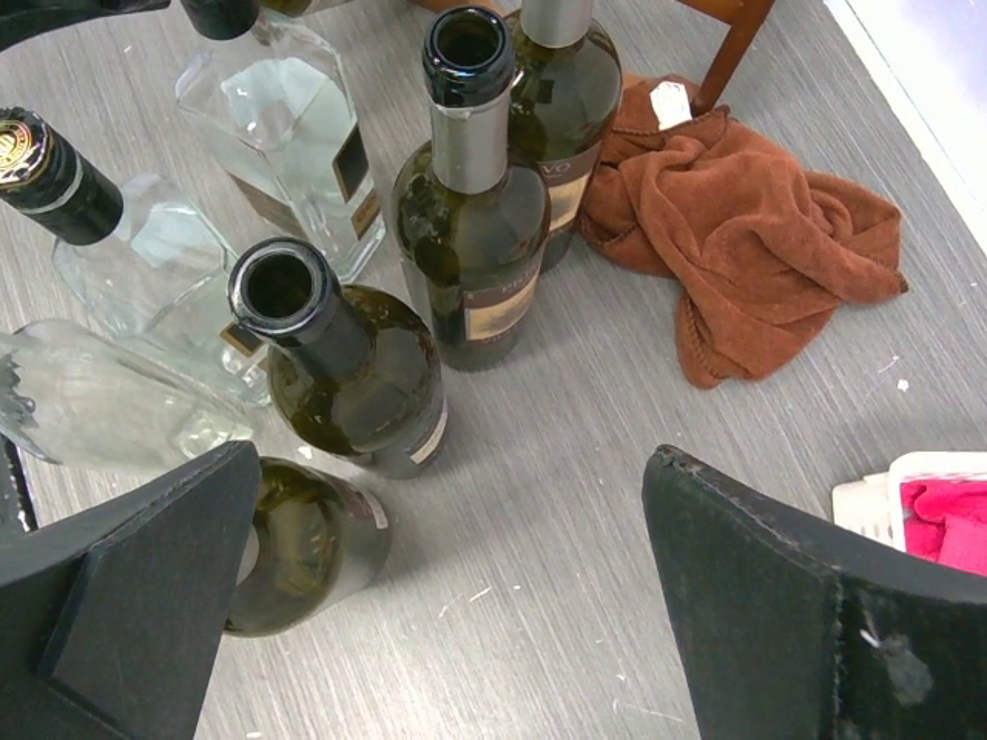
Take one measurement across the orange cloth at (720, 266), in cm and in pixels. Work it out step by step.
True size ≈ 14.5 cm
Opposite edges: (677, 342), (787, 153)
Apparent size = √((787 − 677)² + (342 − 153)²) = 219 px
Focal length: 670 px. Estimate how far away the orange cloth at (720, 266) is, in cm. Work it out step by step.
Depth = focal length × true size ÷ apparent size = 670 × 14.5 ÷ 219 = 44.4 cm
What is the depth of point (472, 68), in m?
0.197
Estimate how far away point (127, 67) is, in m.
0.536
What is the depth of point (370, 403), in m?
0.268
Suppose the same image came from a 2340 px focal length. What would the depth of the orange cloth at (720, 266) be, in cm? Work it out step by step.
Depth = focal length × true size ÷ apparent size = 2340 × 14.5 ÷ 219 = 154.9 cm
